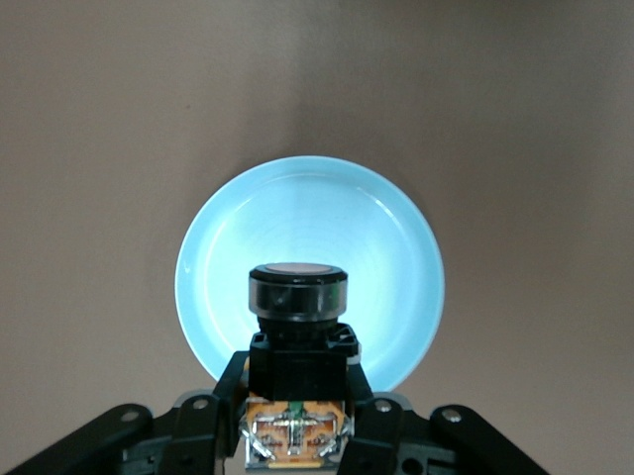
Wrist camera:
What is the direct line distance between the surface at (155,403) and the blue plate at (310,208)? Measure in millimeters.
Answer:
About 193 mm.
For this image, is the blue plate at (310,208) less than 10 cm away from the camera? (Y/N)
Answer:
N
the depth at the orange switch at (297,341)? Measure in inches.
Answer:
5.1 in or so.
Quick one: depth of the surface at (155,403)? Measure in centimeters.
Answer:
The depth is 29.4 cm.
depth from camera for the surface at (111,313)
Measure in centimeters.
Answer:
Depth: 28.4 cm.
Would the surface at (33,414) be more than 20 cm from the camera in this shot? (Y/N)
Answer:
Y
